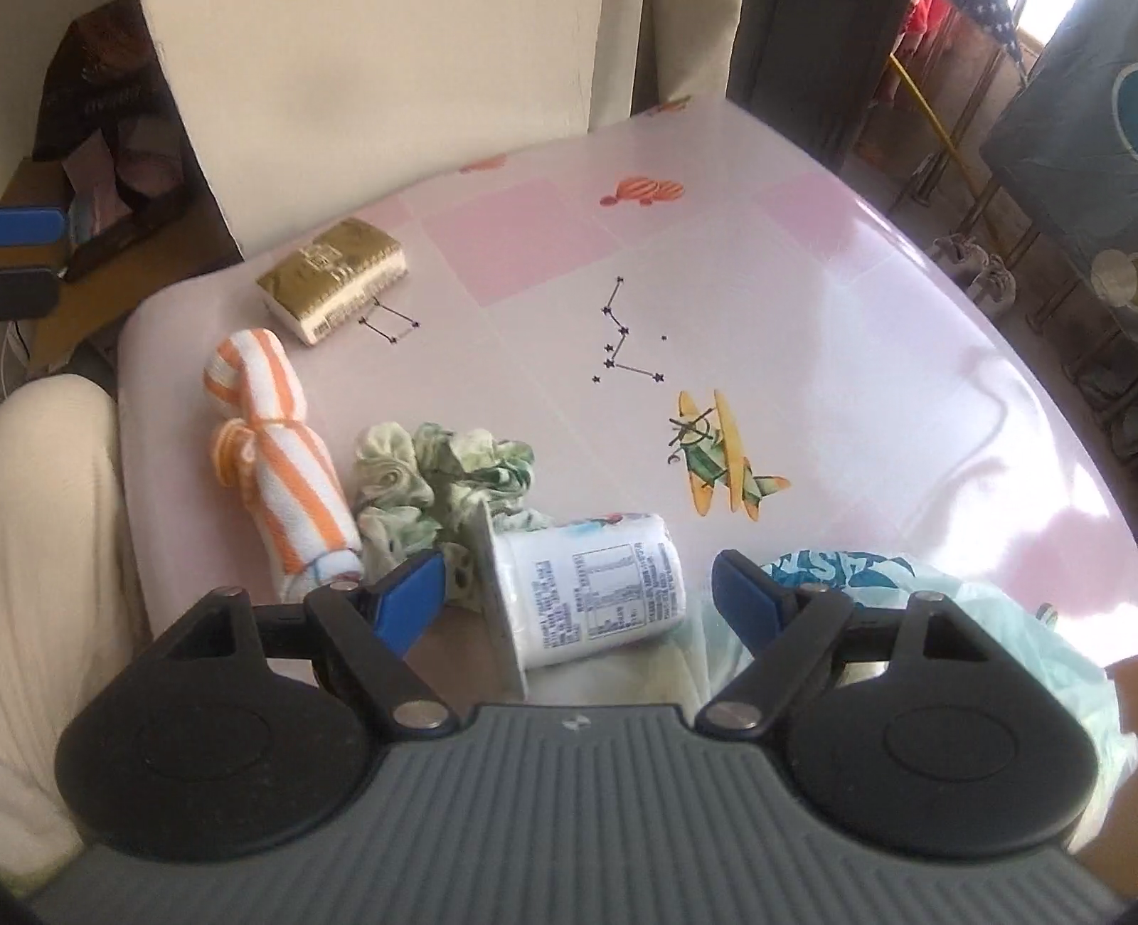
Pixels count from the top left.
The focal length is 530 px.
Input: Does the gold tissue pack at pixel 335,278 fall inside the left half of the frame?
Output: Yes.
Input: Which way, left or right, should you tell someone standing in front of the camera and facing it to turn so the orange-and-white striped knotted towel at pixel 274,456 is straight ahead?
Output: Right.
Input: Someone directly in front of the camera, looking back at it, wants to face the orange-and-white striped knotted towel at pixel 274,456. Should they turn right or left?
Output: Right.
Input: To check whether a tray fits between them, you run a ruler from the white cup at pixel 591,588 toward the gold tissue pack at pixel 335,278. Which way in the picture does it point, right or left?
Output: Left.
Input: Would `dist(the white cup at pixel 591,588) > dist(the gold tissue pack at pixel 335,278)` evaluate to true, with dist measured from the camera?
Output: No.
